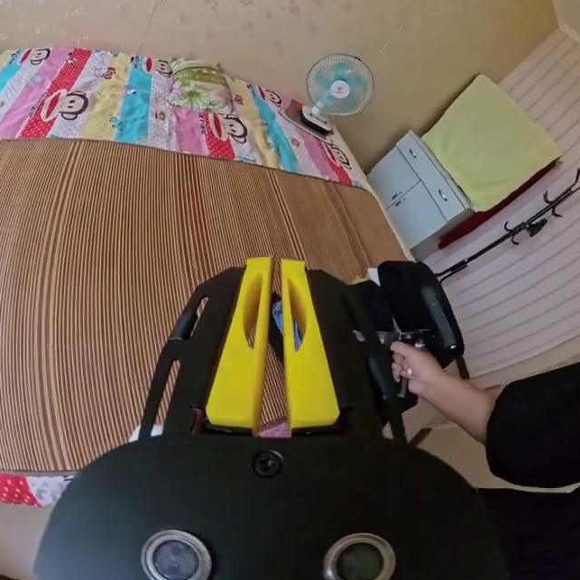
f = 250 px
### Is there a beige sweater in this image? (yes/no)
no

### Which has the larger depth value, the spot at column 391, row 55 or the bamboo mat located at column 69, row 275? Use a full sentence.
Given the spot at column 391, row 55 and the bamboo mat located at column 69, row 275, the farther one from the lens is the spot at column 391, row 55.

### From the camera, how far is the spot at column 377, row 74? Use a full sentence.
The spot at column 377, row 74 is at a depth of 1.44 m.

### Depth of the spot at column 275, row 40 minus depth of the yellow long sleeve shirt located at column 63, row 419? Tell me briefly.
I can't spot any yellow long sleeve shirt.

